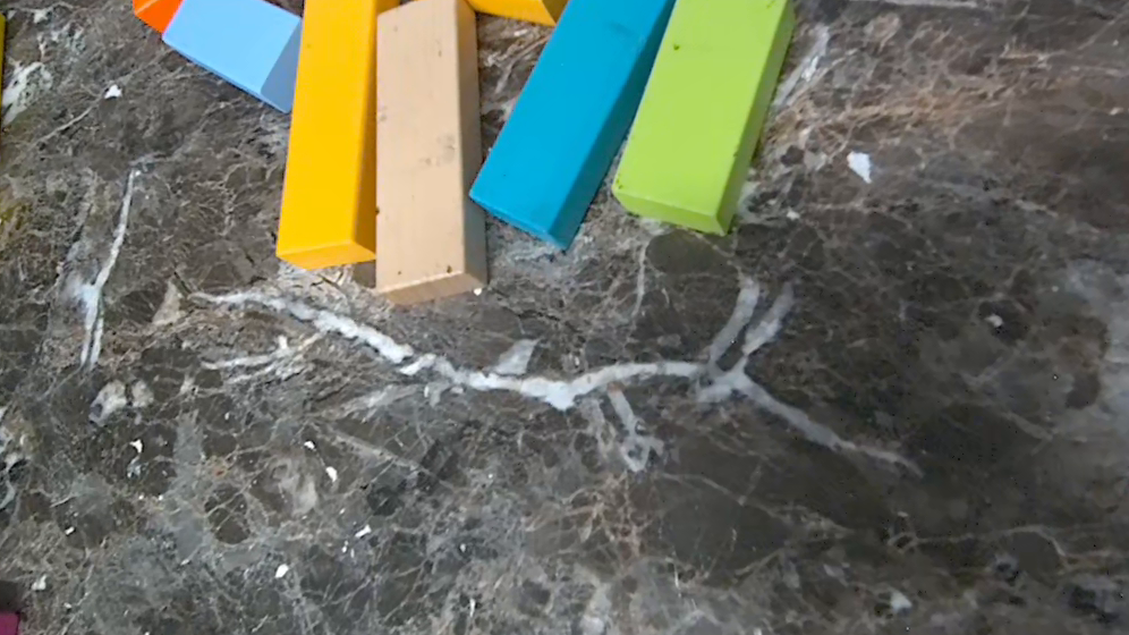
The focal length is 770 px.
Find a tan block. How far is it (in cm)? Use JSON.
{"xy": [432, 250], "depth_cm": 21.7}
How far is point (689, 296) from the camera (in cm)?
20.1
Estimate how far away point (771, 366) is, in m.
0.189
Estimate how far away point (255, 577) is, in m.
0.226
